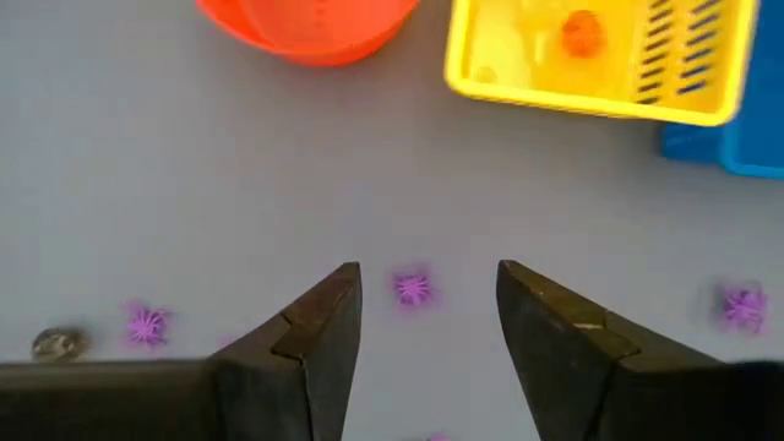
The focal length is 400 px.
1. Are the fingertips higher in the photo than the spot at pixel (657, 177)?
No.
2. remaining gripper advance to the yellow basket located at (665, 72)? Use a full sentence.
To be level with the yellow basket located at (665, 72), the gripper must still advance 10 cm.
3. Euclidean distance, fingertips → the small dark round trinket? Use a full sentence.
The gap from the gripper tips to the small dark round trinket is around 21 cm.
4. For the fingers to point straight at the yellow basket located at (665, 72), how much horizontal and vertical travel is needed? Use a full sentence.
The gripper is lined up with the yellow basket located at (665, 72) once it moves 12 cm to the right and 6 cm up.
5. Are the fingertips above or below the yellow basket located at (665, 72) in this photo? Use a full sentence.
In the photo, the fingertips are below the yellow basket located at (665, 72).
